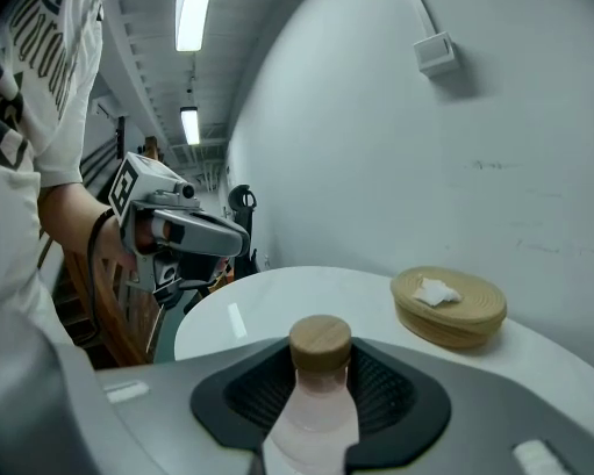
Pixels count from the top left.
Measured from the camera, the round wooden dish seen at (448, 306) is twenty-one centimetres away.
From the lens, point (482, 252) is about twenty-six centimetres away.
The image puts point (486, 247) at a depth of twenty-five centimetres.
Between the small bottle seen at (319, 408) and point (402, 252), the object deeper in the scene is point (402, 252).
